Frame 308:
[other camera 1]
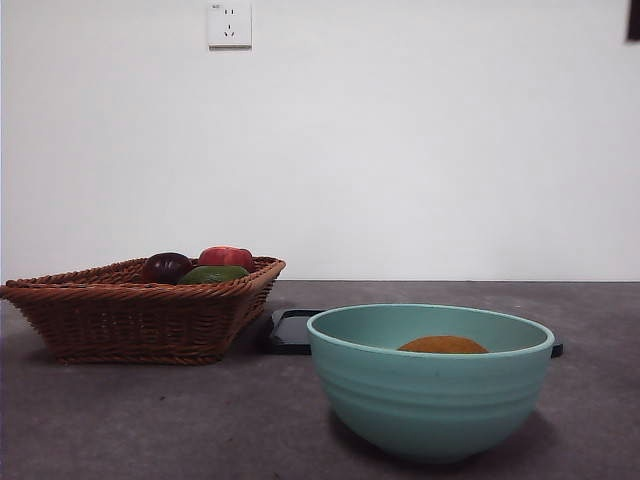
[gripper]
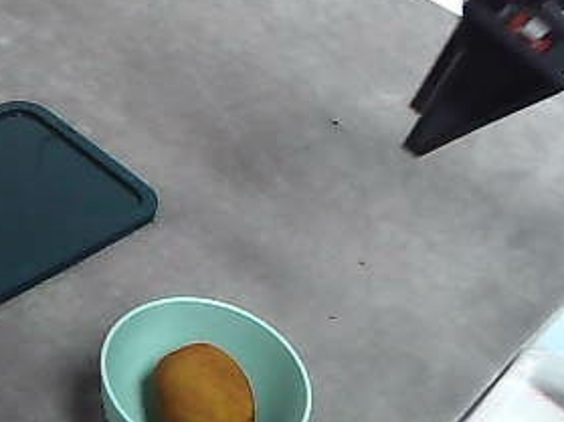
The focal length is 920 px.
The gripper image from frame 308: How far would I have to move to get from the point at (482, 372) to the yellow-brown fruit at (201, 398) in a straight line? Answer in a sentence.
The distance from the point at (482, 372) to the yellow-brown fruit at (201, 398) is 24.2 cm.
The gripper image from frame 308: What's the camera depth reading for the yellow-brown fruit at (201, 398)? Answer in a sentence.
The camera sees the yellow-brown fruit at (201, 398) at a depth of 50.1 cm.
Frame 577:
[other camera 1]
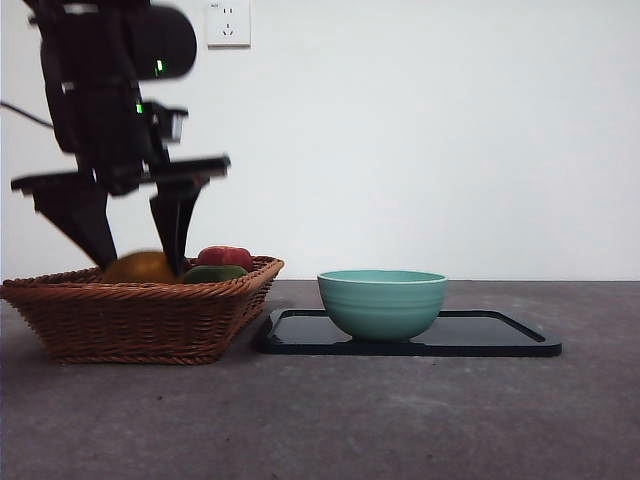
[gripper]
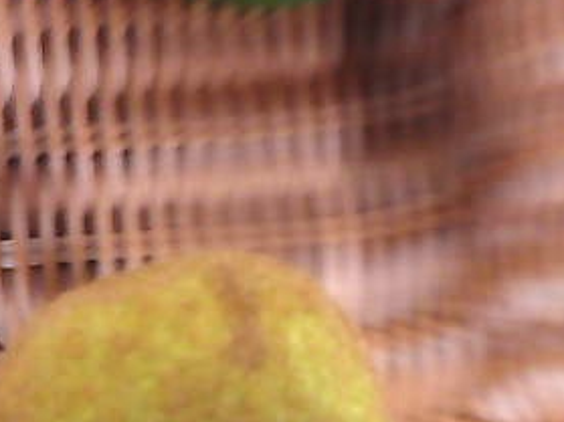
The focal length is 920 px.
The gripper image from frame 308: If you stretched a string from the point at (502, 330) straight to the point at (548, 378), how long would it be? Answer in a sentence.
Measured point to point, the point at (502, 330) and the point at (548, 378) are 5.1 cm apart.
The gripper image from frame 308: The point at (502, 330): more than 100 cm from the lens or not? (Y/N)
N.
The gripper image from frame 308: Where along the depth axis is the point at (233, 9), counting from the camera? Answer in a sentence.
The camera is separated from the point at (233, 9) by 99.3 cm.
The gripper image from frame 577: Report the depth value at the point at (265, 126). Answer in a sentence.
The z-distance from the camera to the point at (265, 126) is 18.4 cm.
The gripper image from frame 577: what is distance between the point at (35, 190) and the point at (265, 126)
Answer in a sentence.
The distance of the point at (35, 190) from the point at (265, 126) is about 4.7 cm.
